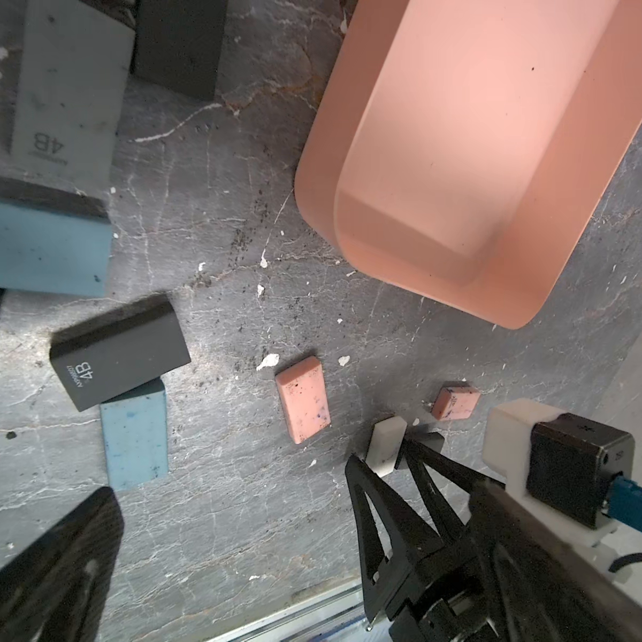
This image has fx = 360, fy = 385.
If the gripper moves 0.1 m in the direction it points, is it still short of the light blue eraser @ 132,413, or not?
Nope
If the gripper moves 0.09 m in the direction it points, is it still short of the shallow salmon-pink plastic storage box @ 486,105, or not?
Yep
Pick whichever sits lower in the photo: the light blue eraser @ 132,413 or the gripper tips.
In the photo, the gripper tips appear lower than the light blue eraser @ 132,413.
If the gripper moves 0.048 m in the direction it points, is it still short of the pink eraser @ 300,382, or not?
Yep
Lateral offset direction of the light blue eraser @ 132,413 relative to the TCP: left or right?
Going by the photo, left.
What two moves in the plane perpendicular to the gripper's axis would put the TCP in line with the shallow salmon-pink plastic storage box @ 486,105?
The gripper should go 3.9 in right and 3.6 in up.
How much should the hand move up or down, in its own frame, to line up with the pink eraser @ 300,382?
The up/down move of the end effector in its own frame that lines it up with the pink eraser @ 300,382 is 1.1 in down.
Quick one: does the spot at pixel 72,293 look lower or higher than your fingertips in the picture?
In the picture, the spot at pixel 72,293 appears higher than the fingertips.
